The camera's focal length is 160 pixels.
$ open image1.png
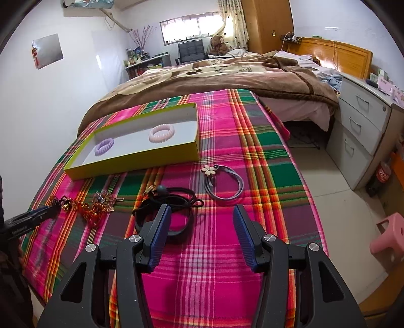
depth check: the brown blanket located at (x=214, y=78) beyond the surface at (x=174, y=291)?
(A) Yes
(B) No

A

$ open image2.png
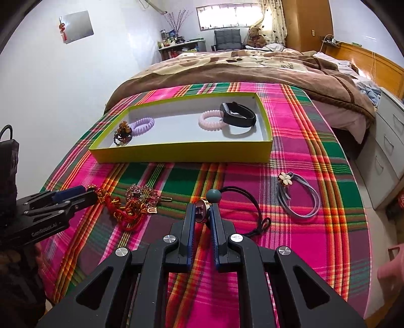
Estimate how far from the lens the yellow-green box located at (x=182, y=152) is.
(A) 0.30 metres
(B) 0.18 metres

B

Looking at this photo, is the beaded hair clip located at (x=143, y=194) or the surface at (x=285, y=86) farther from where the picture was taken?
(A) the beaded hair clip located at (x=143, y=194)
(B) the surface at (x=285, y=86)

B

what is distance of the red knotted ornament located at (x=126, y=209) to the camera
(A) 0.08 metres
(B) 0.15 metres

B

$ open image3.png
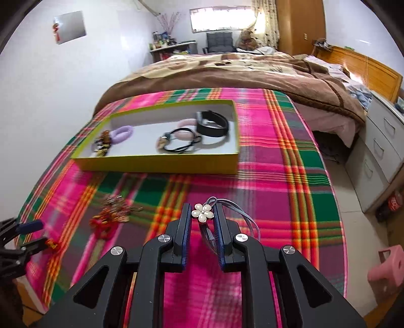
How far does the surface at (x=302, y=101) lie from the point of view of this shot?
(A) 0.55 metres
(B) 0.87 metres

A

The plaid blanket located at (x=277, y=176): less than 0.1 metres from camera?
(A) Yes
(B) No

B

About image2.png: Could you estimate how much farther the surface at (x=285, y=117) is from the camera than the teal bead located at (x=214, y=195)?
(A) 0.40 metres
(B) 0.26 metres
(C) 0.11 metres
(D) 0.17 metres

C

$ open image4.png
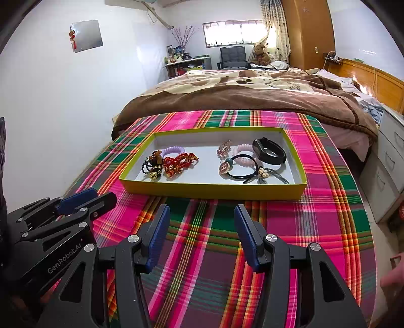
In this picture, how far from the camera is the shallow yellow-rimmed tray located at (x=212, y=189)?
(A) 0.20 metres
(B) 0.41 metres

A

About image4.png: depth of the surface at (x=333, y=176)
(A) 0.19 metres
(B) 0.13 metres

A

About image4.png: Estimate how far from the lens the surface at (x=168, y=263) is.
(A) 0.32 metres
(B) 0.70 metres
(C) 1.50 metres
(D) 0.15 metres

D

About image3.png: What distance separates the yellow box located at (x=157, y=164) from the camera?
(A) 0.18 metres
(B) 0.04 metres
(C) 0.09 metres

A

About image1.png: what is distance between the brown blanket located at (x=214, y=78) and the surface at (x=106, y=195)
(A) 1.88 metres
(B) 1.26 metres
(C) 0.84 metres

C

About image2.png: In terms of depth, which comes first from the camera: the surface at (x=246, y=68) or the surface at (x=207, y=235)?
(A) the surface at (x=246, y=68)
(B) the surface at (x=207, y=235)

B

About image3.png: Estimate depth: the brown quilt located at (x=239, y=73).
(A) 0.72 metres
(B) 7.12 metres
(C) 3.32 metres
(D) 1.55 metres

A

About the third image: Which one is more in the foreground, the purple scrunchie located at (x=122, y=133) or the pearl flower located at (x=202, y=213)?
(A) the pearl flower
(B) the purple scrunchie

A

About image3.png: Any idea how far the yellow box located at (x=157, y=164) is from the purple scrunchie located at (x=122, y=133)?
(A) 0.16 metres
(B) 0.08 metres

A

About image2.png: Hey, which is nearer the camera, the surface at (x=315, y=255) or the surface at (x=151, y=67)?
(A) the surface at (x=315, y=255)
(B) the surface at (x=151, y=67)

A

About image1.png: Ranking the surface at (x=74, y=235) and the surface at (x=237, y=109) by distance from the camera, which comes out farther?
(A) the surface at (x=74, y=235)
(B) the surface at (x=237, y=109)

B

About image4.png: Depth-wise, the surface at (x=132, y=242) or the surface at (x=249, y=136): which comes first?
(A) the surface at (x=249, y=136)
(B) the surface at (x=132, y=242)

B

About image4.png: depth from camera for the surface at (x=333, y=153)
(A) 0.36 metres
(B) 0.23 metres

B

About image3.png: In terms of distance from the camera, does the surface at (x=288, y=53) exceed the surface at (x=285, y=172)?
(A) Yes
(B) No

A

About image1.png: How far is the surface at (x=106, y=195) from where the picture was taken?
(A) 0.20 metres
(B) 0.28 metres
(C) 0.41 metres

A

